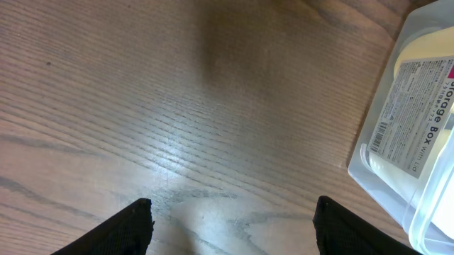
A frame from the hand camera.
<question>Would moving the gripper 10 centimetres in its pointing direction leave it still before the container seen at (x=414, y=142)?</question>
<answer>no</answer>
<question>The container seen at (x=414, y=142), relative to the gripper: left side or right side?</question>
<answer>right</answer>
